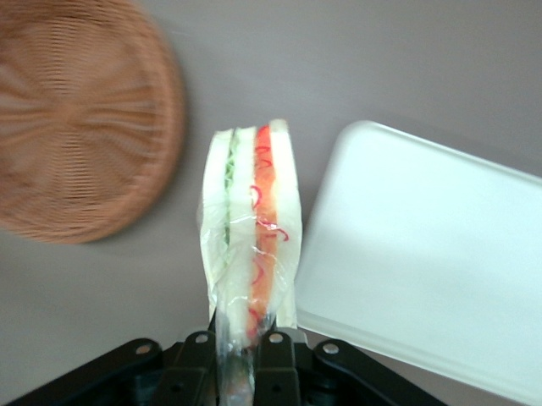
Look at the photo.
- camera to the spot at pixel (470, 22) distance pls
a) 0.504 m
b) 0.357 m
- b
- How far is the spot at pixel (53, 357) from where the picture was taken?
a) 0.453 m
b) 0.319 m
- a
- Give me the depth of the sandwich near (251, 232).
a) 0.151 m
b) 0.069 m
- a
- How far does the camera sit from the spot at pixel (478, 245)?
a) 0.848 m
b) 0.083 m
c) 0.180 m
d) 0.391 m
- d
